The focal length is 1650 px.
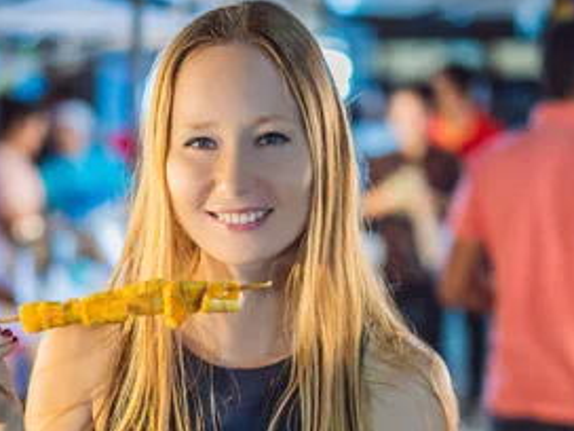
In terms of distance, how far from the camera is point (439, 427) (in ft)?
7.55

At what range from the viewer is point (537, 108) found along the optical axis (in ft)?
17.1

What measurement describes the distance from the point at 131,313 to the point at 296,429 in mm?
288

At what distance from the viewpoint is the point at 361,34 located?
23.4 metres

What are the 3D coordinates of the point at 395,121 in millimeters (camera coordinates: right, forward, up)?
(683, 10411, 589)

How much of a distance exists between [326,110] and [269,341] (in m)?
0.34

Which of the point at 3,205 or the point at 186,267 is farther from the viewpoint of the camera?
the point at 3,205

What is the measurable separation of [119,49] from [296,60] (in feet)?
37.7

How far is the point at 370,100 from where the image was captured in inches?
862

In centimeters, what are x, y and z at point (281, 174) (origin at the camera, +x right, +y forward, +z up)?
(-1, 225, 6)

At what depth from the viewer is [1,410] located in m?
2.06

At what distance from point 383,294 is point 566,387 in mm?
2635

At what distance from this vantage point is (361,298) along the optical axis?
2.35 metres

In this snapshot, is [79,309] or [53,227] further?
[53,227]

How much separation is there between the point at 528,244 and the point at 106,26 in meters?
5.40

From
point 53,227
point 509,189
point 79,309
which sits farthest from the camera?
point 53,227

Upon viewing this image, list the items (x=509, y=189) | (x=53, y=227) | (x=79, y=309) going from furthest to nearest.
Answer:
(x=53, y=227), (x=509, y=189), (x=79, y=309)

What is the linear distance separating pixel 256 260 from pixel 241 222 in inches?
2.5

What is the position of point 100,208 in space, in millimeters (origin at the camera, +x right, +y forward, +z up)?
(-1104, 9719, 44)

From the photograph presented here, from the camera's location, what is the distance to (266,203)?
2.25 meters

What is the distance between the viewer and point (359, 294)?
2344 mm

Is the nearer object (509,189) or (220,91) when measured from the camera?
(220,91)

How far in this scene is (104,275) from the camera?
8087mm
